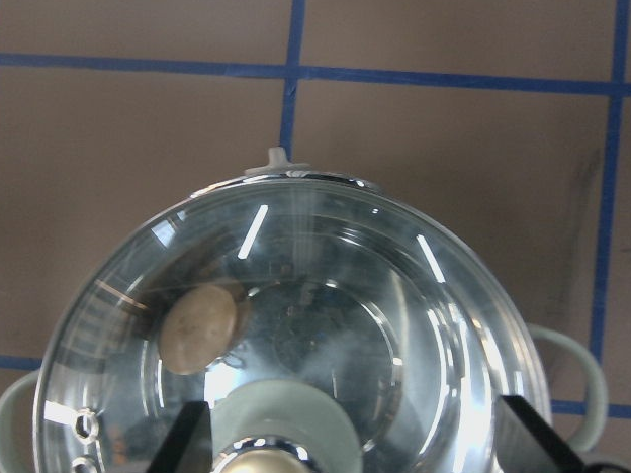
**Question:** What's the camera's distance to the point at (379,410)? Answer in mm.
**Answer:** Roughly 302mm.

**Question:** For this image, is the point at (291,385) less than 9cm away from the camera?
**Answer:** nope

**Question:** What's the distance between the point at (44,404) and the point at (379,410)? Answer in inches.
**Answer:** Just about 7.5in.

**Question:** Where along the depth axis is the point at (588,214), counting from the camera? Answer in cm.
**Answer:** Around 34.8cm.

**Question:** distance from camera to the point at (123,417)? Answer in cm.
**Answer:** Roughly 24.9cm from the viewpoint.

